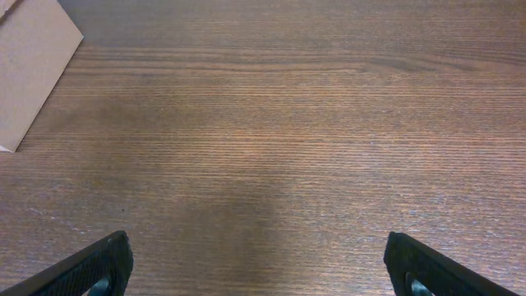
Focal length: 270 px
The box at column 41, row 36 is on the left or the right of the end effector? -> left
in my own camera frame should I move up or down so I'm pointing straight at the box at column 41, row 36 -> up
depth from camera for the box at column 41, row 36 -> 21.9 centimetres
